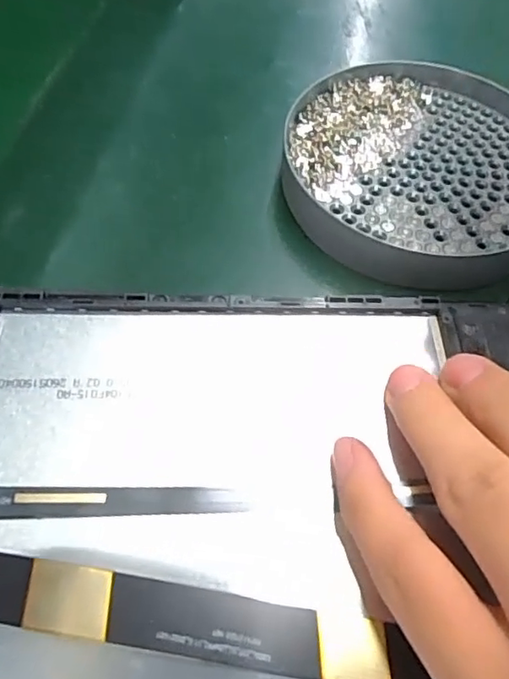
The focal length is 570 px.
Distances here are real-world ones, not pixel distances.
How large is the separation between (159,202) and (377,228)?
87 mm

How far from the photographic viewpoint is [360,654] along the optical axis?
5.05 inches

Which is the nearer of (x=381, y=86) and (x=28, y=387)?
(x=28, y=387)

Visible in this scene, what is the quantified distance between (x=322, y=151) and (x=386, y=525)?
0.157 m

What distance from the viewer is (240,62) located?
0.922 feet

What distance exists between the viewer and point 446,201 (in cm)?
22.2

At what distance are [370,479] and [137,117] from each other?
194mm

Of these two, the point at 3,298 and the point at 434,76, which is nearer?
the point at 3,298

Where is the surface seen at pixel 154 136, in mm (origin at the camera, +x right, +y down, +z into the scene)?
(-44, -89, 249)

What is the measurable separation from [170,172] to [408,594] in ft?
0.606

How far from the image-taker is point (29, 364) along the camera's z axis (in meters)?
0.161

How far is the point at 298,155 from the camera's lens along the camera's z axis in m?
0.226

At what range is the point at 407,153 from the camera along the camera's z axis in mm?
234

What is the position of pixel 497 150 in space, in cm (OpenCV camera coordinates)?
(10.4, -8.1, 23.7)

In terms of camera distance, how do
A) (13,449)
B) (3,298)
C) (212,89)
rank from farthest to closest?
(212,89), (3,298), (13,449)

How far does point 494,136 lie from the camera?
0.242 metres

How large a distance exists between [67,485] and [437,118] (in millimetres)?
211

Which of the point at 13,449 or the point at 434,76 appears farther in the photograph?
the point at 434,76

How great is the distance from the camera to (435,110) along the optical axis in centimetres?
25.0

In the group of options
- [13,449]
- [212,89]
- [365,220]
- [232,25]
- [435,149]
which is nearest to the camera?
[13,449]

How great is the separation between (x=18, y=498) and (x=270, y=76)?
0.740 ft

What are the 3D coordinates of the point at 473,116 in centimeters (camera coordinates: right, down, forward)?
(9.9, -10.1, 24.9)

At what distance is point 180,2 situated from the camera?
0.305 m
